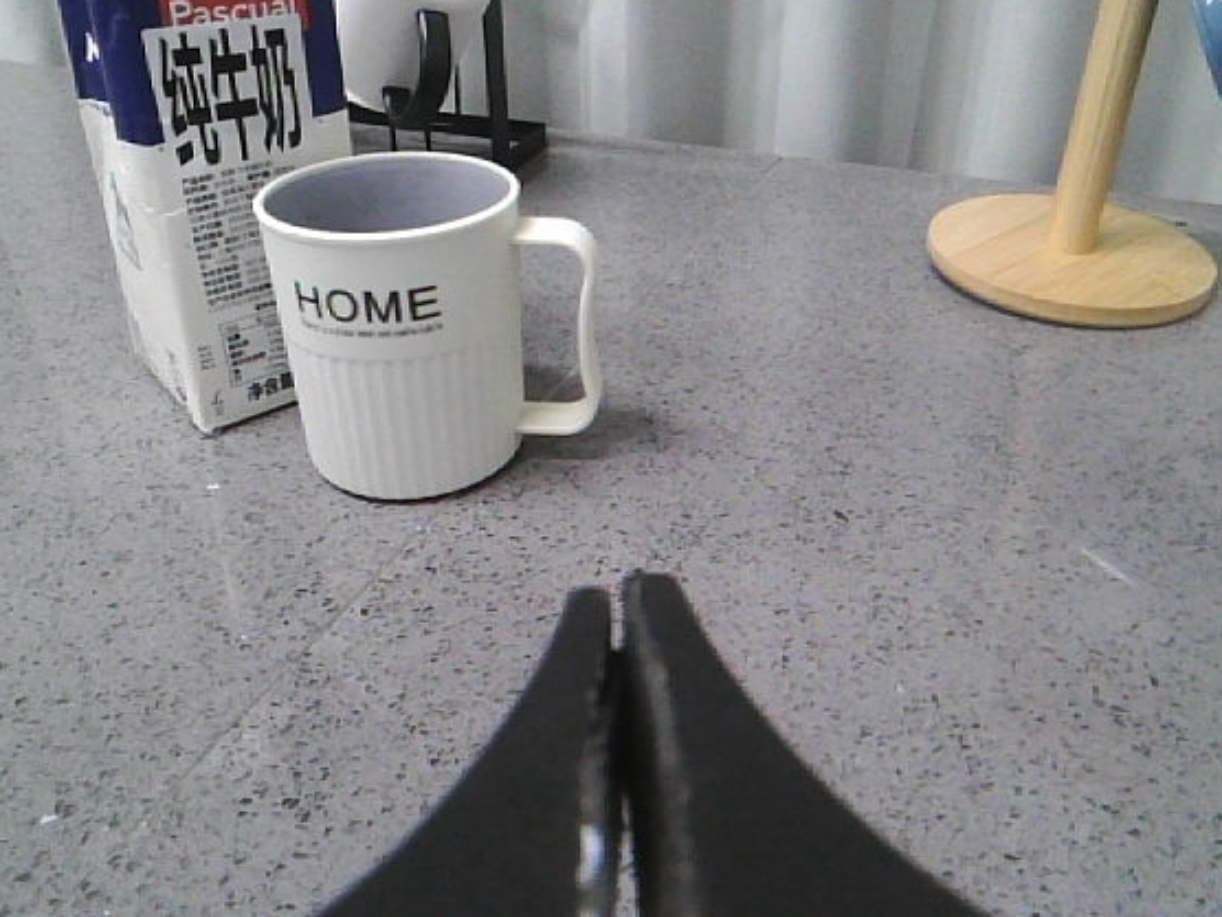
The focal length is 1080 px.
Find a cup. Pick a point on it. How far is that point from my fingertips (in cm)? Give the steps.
Where the fingertips would meet: at (632, 663), depth ~ 11.7 cm
Cup: at (387, 247), depth ~ 31.2 cm
Ahead = object depth - fingertip depth = 31.2 - 11.7 = 19.5 cm
Right of the fingertips ~ -6.5 cm
Down from the fingertips ~ -6.6 cm
Distance = sqrt(ahead**2 + right**2 + down**2) = sqrt(19.5**2 + (-6.5)**2 + (-6.6)**2) = 21.6 cm
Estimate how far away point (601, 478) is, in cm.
37.5
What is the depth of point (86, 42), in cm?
34.6
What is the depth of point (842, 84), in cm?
69.3
